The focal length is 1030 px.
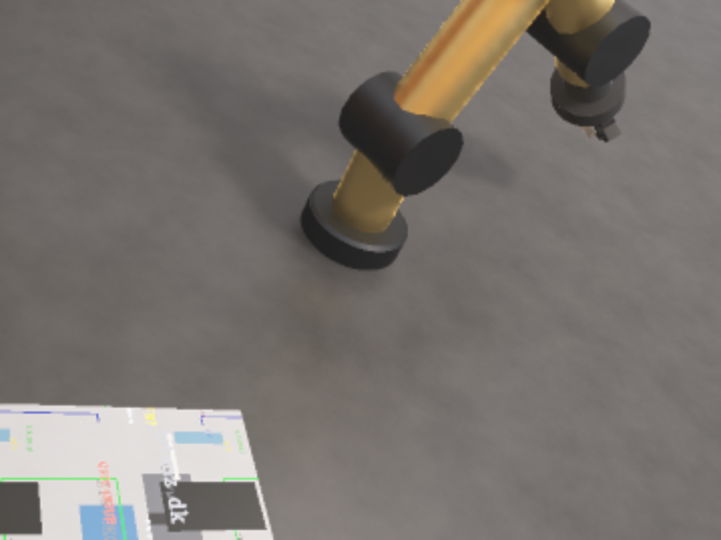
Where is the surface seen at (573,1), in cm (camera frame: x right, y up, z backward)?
(20.2, 25.7, -99.5)

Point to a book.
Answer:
[109, 506]

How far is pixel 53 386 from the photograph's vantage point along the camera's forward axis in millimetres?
820

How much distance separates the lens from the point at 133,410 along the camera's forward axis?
807 millimetres

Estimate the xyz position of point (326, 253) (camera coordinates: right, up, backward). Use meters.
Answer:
(-0.036, 0.017, -1.075)

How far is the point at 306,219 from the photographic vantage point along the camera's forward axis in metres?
1.088

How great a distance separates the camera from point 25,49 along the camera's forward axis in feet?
3.766

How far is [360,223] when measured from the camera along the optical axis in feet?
3.518

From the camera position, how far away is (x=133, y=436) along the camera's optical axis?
2.587 ft

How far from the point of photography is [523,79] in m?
1.597

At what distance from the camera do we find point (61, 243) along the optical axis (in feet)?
3.090

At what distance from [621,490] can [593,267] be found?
347 millimetres

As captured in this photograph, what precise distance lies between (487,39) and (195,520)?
0.511 meters
